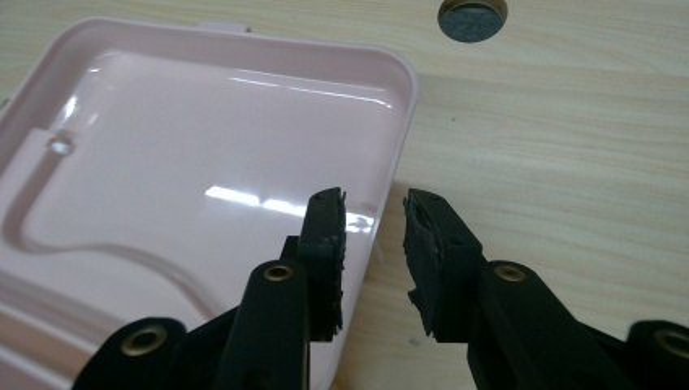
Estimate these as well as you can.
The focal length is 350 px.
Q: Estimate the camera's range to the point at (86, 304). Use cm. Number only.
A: 23.2
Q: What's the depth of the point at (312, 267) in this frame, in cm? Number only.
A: 7.9
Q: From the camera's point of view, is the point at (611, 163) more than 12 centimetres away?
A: yes
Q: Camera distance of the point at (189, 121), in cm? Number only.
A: 26.1
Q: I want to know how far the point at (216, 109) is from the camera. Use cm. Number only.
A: 25.9
